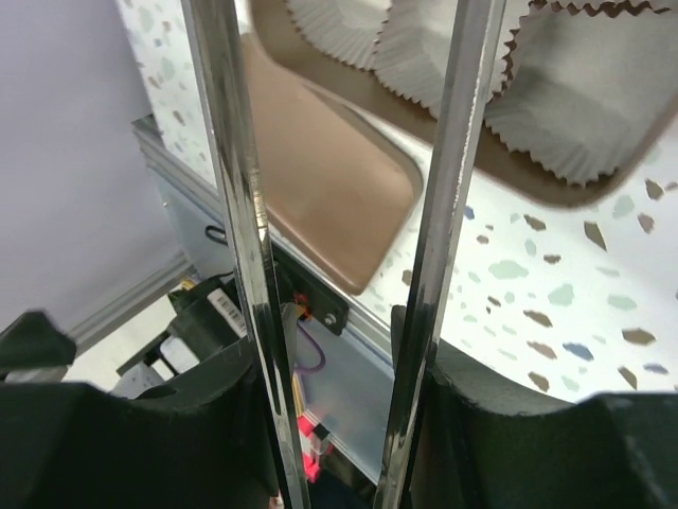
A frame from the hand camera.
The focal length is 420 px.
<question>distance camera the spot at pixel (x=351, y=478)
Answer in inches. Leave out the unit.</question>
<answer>44.4</answer>
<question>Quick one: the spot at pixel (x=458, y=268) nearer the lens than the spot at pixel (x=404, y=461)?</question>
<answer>No</answer>
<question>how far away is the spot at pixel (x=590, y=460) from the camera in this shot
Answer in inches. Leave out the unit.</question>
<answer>1.3</answer>
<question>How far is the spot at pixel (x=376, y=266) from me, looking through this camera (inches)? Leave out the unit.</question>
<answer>14.5</answer>
